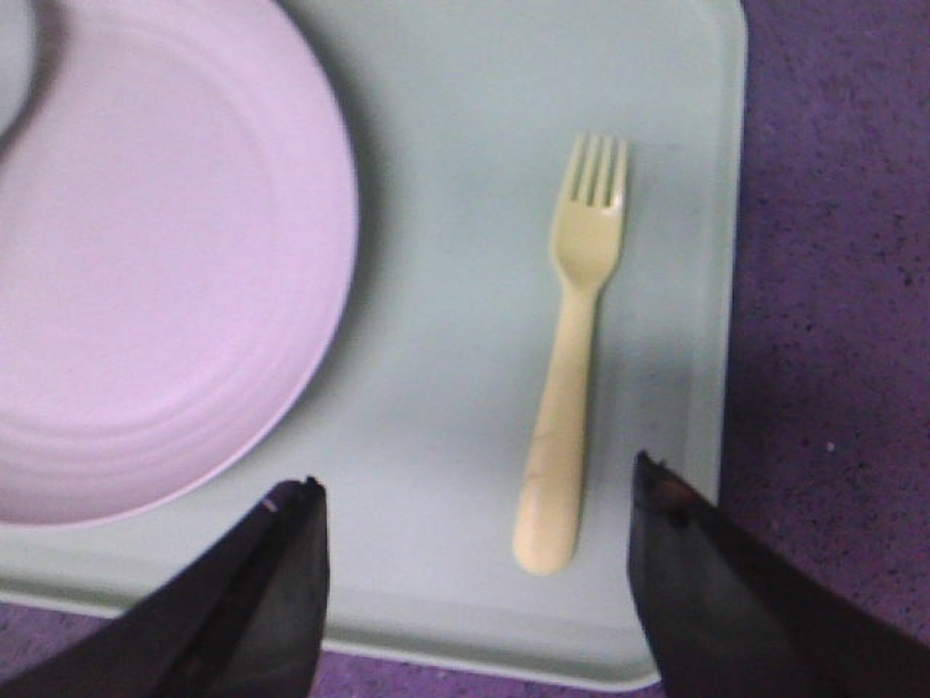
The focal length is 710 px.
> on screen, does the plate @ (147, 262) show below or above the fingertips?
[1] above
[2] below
1
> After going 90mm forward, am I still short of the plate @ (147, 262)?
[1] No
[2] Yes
2
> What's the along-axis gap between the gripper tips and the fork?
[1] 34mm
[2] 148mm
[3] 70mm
2
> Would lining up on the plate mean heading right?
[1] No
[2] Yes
1
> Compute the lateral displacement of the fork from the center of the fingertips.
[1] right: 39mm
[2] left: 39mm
1
